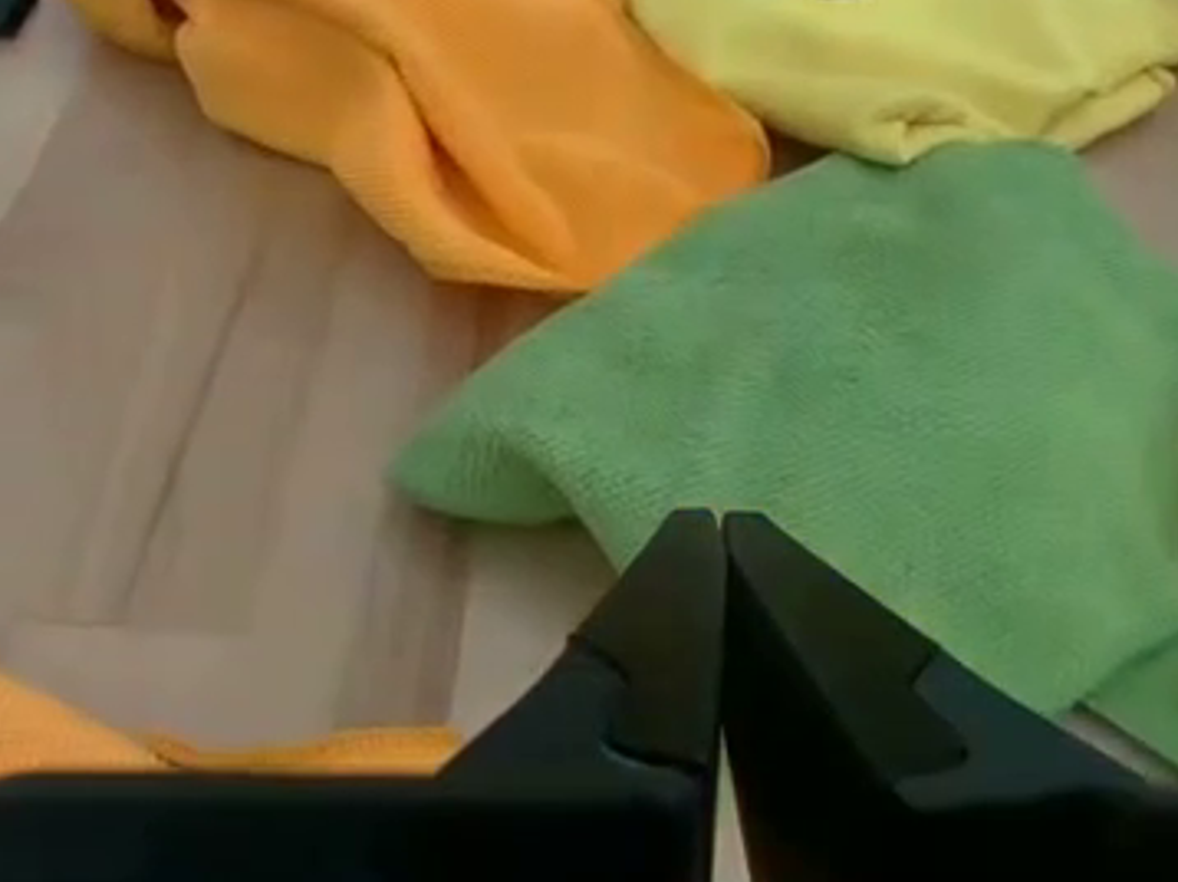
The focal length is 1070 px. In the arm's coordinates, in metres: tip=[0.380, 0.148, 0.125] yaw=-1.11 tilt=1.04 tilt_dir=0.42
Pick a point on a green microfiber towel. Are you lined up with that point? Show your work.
Green microfiber towel: at (893, 363)
Going straight down, the gripper lands at: (632, 871)
Error right in the image ~ 0.057 m
Error up in the image ~ 0.098 m
Image right, in the arm's axes = (cos(yaw), sin(yaw)) = (cos(-1.11), sin(-1.11)) = (0.445, -0.896)
Image up, in the arm's axes = (-sin(yaw), cos(yaw)) = (0.896, 0.445)
Move = error right * image right + error up * image up = 0.057 * (0.445, -0.896) + 0.098 * (0.896, 0.445) = (0.113, -0.007) m
Target = tip + move = (0.380, 0.148) + (0.113, -0.007) = (0.493, 0.141) m
Length of the move = sqrt(0.113**2 + (-0.007)**2) = 0.113 m
Lined up (within 0.02 m)? 0.113 >= 0.02, so no
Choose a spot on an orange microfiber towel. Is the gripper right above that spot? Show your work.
Orange microfiber towel: at (380, 41)
Going straight down, the gripper lands at: (632, 871)
Error right in the image ~ -0.071 m
Error up in the image ~ 0.190 m
Image right, in the arm's axes = (cos(yaw), sin(yaw)) = (cos(-1.11), sin(-1.11)) = (0.445, -0.896)
Image up, in the arm's axes = (-sin(yaw), cos(yaw)) = (0.896, 0.445)
Move = error right * image right + error up * image up = -0.071 * (0.445, -0.896) + 0.190 * (0.896, 0.445) = (0.139, 0.148) m
Target = tip + move = (0.380, 0.148) + (0.139, 0.148) = (0.519, 0.296) m
Length of the move = sqrt(0.139**2 + 0.148**2) = 0.203 m
Lined up (within 0.02 m)? 0.203 >= 0.02, so no
